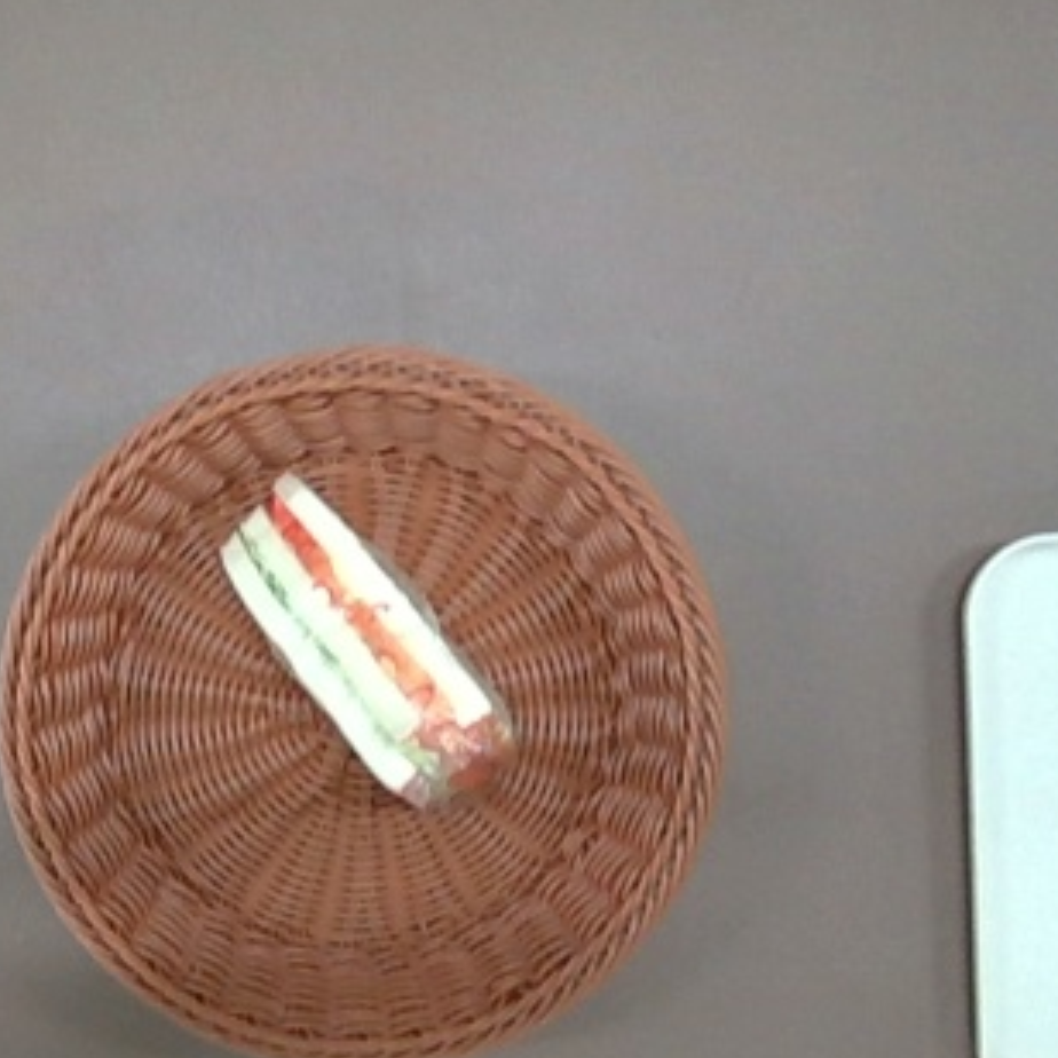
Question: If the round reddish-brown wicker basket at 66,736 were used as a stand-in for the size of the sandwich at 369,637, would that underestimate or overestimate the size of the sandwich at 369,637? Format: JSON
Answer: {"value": "overestimate"}

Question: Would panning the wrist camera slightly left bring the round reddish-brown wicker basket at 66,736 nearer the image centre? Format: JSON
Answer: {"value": "yes"}

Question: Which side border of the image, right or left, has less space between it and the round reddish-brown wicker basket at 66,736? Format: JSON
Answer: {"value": "left"}

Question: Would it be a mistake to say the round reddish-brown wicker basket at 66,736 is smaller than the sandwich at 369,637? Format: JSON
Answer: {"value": "yes"}

